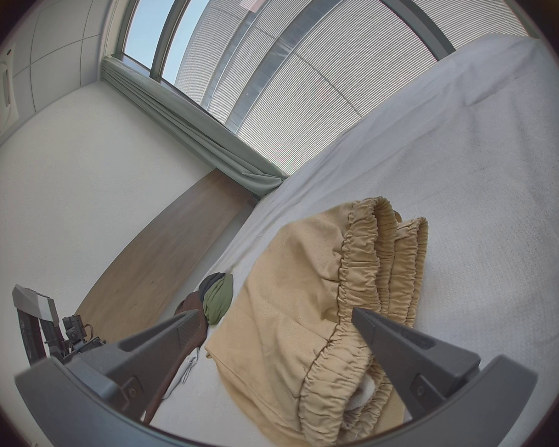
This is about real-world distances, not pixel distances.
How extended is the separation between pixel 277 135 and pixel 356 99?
1.815 feet

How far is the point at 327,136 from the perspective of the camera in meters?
0.963

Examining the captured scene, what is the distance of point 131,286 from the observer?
635mm

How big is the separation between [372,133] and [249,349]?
0.566 metres

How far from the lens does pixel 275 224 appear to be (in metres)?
0.511

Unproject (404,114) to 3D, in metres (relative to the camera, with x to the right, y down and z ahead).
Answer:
(0.323, -0.284, 0.314)

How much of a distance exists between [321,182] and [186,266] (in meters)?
0.859

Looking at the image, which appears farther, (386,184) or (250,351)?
(386,184)

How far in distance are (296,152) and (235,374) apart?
1.177 metres

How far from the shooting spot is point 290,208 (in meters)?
0.500

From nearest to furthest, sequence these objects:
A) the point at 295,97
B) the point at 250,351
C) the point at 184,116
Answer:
the point at 250,351 → the point at 295,97 → the point at 184,116

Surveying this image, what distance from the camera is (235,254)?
0.633 meters

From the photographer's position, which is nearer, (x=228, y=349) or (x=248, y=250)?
(x=228, y=349)

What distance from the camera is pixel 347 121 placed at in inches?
33.93

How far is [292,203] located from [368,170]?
0.277 m

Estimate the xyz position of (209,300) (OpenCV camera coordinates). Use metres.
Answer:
(-0.181, 0.197, 0.375)

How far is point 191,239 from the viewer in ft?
3.083

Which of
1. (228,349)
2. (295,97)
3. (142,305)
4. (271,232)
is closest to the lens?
(228,349)

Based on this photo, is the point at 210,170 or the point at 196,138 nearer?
the point at 196,138

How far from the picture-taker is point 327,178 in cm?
43.8

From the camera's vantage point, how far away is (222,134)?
1058 mm

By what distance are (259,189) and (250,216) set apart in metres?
0.248

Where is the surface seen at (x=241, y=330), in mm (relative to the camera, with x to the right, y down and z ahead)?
(-42, 119, 157)
